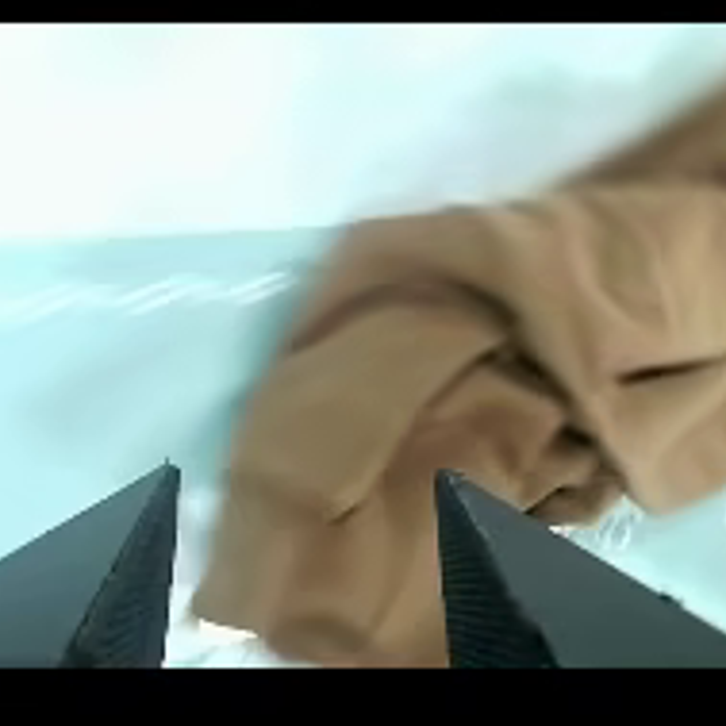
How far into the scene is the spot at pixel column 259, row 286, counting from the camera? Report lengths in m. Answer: The image puts the spot at pixel column 259, row 286 at a depth of 0.292 m.
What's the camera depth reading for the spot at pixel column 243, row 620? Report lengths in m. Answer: The estimated depth of the spot at pixel column 243, row 620 from the camera is 0.306 m.
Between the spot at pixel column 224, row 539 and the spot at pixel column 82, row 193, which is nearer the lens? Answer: Looking at the spot at pixel column 82, row 193 and the spot at pixel column 224, row 539, the camera sits closer to the spot at pixel column 82, row 193.
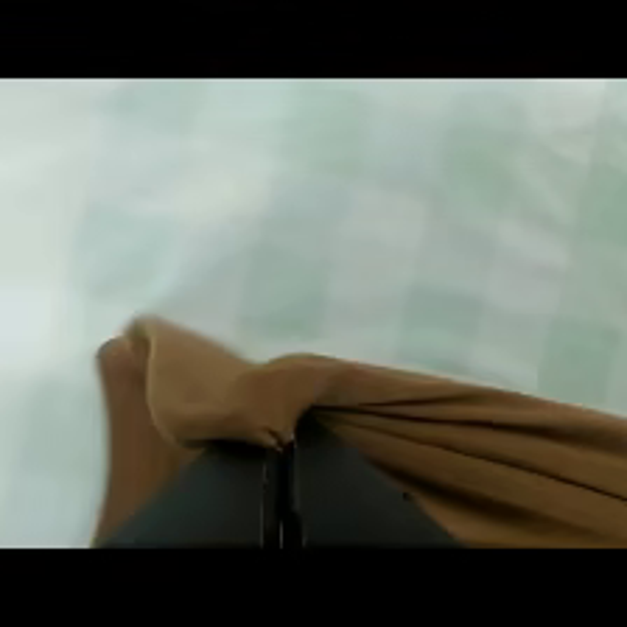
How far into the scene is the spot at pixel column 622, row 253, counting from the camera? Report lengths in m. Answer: The image puts the spot at pixel column 622, row 253 at a depth of 0.337 m.
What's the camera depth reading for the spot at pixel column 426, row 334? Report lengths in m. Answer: The estimated depth of the spot at pixel column 426, row 334 from the camera is 0.322 m.
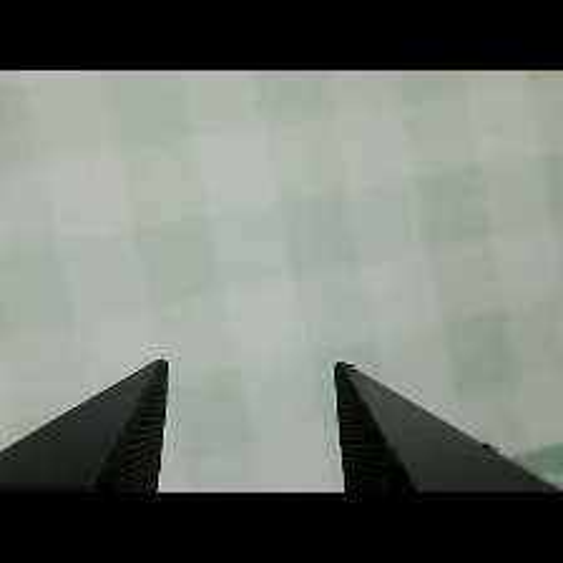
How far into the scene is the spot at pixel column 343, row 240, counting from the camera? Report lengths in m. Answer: The image puts the spot at pixel column 343, row 240 at a depth of 0.325 m.
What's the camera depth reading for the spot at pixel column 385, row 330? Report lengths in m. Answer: The estimated depth of the spot at pixel column 385, row 330 from the camera is 0.329 m.
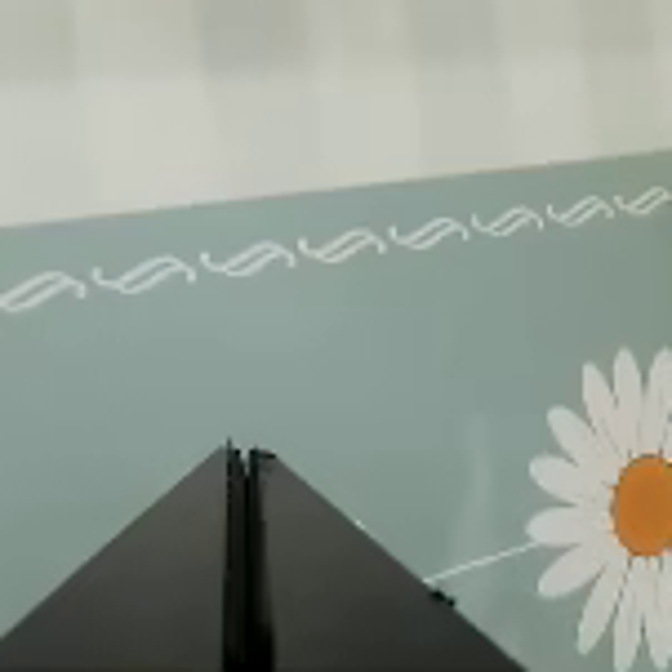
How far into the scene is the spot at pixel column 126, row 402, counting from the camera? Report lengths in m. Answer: The image puts the spot at pixel column 126, row 402 at a depth of 0.301 m.
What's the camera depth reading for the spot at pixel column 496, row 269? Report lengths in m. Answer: The estimated depth of the spot at pixel column 496, row 269 from the camera is 0.370 m.
